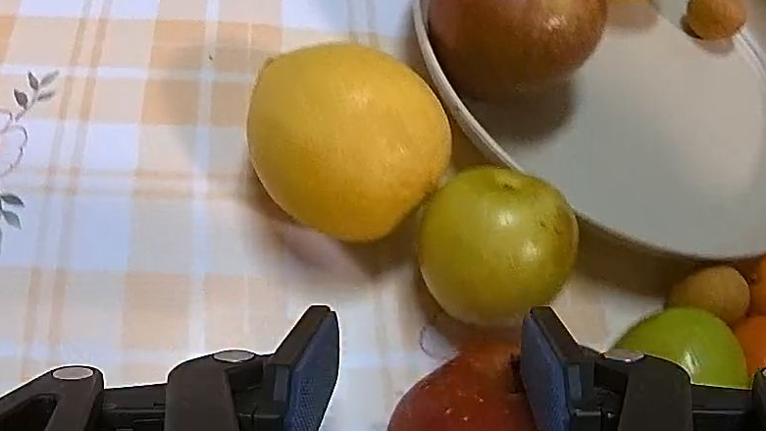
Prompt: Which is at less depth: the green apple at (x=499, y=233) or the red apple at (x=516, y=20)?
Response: The green apple.

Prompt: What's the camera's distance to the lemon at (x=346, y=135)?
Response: 7.7 inches.

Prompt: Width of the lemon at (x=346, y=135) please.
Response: 2.4 inches.

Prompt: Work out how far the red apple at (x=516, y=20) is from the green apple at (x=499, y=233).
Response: 3.0 inches.

